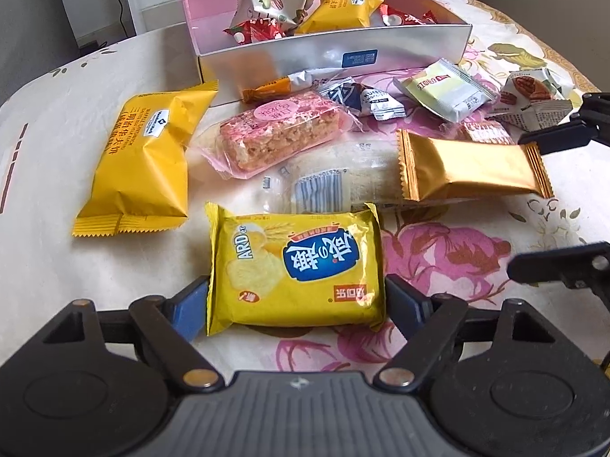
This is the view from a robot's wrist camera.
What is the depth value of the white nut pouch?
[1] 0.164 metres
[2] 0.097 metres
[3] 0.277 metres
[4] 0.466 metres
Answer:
[3] 0.277 metres
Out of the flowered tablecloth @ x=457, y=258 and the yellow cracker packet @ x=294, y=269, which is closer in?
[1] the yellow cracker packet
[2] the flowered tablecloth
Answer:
[1] the yellow cracker packet
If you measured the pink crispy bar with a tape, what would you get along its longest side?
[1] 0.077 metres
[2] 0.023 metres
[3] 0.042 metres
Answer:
[1] 0.077 metres
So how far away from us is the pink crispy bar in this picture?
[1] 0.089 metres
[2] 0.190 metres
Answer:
[2] 0.190 metres
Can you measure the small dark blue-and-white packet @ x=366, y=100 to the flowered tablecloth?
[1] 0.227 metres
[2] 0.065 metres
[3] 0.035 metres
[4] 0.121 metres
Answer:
[4] 0.121 metres
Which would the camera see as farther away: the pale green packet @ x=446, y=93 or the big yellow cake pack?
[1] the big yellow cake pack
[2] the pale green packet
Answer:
[2] the pale green packet
